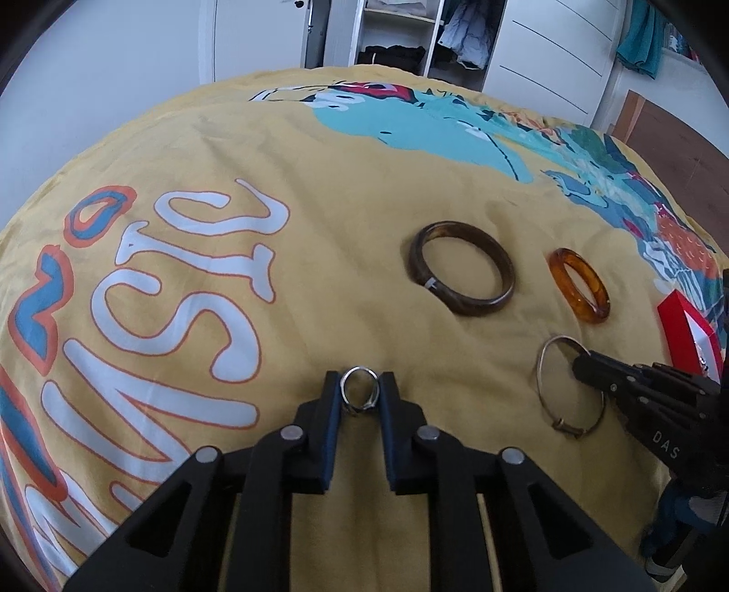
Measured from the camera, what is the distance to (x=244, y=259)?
0.466 feet

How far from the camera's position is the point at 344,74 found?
2.021 ft

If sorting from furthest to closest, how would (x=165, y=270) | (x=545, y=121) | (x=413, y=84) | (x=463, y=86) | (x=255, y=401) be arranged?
(x=463, y=86)
(x=545, y=121)
(x=413, y=84)
(x=165, y=270)
(x=255, y=401)

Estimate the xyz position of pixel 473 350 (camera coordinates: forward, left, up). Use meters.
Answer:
(0.134, -0.058, -0.022)

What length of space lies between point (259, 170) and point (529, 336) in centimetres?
23.1

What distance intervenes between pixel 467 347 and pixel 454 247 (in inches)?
2.99

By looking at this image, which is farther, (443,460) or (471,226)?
(471,226)

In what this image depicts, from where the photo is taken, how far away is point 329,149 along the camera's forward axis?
239 millimetres

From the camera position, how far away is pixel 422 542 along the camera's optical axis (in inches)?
2.96

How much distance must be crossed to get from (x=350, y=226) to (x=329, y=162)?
93 millimetres

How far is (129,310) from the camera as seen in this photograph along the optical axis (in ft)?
0.357

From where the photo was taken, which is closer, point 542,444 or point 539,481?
point 539,481

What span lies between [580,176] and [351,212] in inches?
20.53

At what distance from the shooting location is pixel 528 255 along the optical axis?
0.614 ft

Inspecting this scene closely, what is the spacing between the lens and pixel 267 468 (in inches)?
2.40

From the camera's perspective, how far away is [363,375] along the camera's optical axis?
0.117m

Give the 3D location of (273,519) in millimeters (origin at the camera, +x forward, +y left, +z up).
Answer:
(45, 19, -45)
